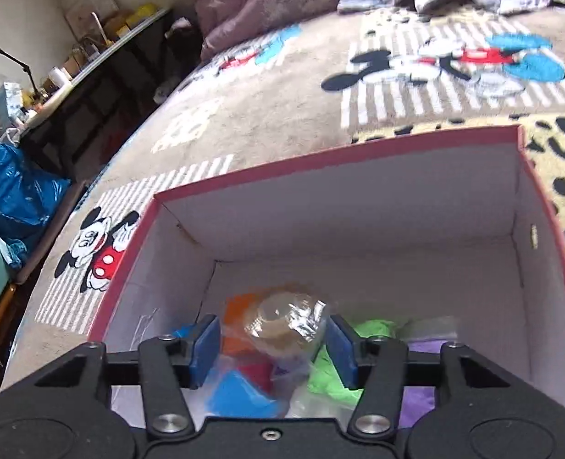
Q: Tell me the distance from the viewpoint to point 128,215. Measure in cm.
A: 51.5
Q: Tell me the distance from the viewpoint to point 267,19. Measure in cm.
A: 84.8
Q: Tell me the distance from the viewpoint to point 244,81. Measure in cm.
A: 67.7
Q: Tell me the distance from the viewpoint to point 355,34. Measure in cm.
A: 62.1
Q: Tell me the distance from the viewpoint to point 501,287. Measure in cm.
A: 20.9
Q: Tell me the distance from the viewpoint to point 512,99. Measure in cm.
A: 32.1
